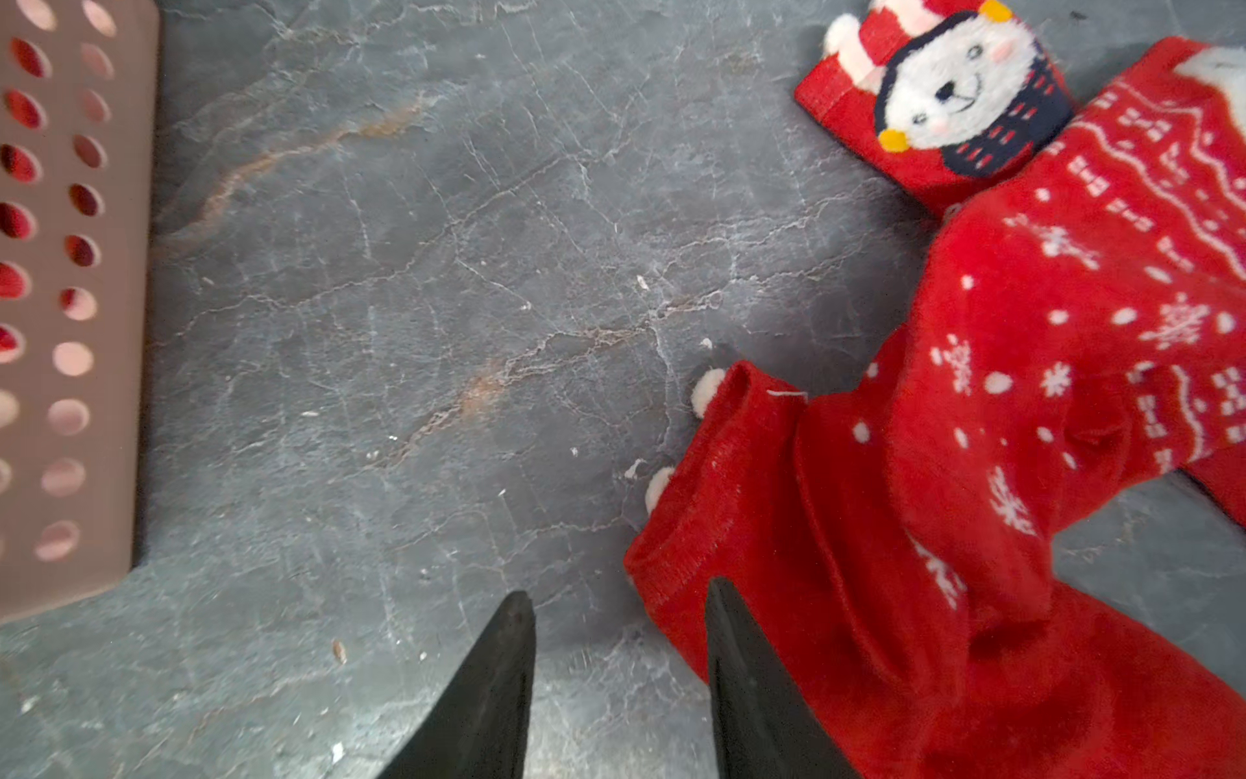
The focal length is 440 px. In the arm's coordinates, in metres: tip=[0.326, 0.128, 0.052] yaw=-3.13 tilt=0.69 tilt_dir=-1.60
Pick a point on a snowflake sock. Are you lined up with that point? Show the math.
Snowflake sock: pixel (1079, 304)
Going straight down, the gripper lands at: (610, 583)
Offset right in the image ≈ 0.133 m
Offset up in the image ≈ 0.076 m
Image right, in the arm's axes = (cos(yaw), sin(yaw)) = (cos(-3.13), sin(-3.13)) = (-1.000, -0.012)
Image up, in the arm's axes = (-sin(yaw), cos(yaw)) = (0.012, -1.000)
Move = offset right × image right + offset up × image up = 0.133 × (-1.000, -0.012) + 0.076 × (0.012, -1.000) = (-0.132, -0.078) m
New position = tip + move = (0.326, 0.128) + (-0.132, -0.078) = (0.194, 0.050) m
Distance to move = √((-0.132)² + (-0.078)²) = 0.153 m
Lined up (within 0.02 m)? 0.153 ≥ 0.02, so no
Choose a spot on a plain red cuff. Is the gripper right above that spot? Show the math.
Plain red cuff: pixel (742, 526)
Going straight down, the gripper lands at: (610, 583)
Offset right in the image ≈ 0.038 m
Offset up in the image ≈ 0.018 m
Image right, in the arm's axes = (cos(yaw), sin(yaw)) = (cos(-3.13), sin(-3.13)) = (-1.000, -0.012)
Image up, in the arm's axes = (-sin(yaw), cos(yaw)) = (0.012, -1.000)
Move = offset right × image right + offset up × image up = 0.038 × (-1.000, -0.012) + 0.018 × (0.012, -1.000) = (-0.038, -0.018) m
New position = tip + move = (0.326, 0.128) + (-0.038, -0.018) = (0.288, 0.110) m
Distance to move = √((-0.038)² + (-0.018)²) = 0.042 m
Lined up (within 0.02 m)? 0.042 ≥ 0.02, so no
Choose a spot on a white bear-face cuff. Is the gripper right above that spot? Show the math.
White bear-face cuff: pixel (958, 95)
Going straight down, the gripper lands at: (610, 583)
Offset right in the image ≈ 0.124 m
Offset up in the image ≈ 0.158 m
Image right, in the arm's axes = (cos(yaw), sin(yaw)) = (cos(-3.13), sin(-3.13)) = (-1.000, -0.012)
Image up, in the arm's axes = (-sin(yaw), cos(yaw)) = (0.012, -1.000)
Move = offset right × image right + offset up × image up = 0.124 × (-1.000, -0.012) + 0.158 × (0.012, -1.000) = (-0.122, -0.159) m
New position = tip + move = (0.326, 0.128) + (-0.122, -0.159) = (0.204, -0.031) m
Distance to move = √((-0.122)² + (-0.159)²) = 0.200 m
Lined up (within 0.02 m)? 0.200 ≥ 0.02, so no
